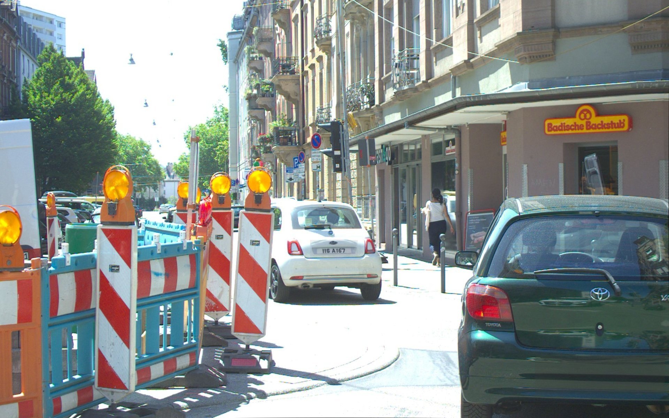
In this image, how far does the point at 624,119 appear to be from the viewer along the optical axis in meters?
19.8

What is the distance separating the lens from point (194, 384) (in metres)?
9.14

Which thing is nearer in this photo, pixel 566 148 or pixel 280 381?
pixel 280 381

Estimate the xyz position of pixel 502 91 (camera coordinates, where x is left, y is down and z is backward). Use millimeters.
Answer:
(-3516, -2312, -24618)

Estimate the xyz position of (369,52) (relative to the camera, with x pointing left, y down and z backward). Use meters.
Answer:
(-1.37, -5.52, -43.61)

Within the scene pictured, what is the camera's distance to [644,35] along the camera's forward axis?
64.6ft

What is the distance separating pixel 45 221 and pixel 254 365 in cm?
711

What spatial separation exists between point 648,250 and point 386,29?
33.5 metres

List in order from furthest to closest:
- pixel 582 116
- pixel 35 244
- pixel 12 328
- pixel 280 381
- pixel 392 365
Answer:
pixel 582 116 > pixel 35 244 > pixel 392 365 > pixel 280 381 > pixel 12 328

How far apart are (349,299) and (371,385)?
8624 mm

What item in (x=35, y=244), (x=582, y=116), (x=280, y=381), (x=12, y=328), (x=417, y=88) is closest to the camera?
(x=12, y=328)

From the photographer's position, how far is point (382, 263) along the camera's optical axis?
55.7 ft

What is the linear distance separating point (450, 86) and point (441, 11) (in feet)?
12.5

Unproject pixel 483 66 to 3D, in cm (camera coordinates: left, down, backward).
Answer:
(-329, -300, -2597)

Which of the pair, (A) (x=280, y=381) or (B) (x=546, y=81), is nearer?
(A) (x=280, y=381)

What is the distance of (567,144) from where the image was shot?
20.6m

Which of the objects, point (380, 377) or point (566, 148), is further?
point (566, 148)

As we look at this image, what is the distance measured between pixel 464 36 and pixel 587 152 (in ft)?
28.9

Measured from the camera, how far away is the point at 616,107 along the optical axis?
785 inches

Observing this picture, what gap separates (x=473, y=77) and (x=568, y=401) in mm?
21020

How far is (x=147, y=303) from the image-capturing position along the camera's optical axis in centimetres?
774

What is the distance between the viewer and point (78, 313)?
730cm

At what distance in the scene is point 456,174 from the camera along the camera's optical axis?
2856 cm
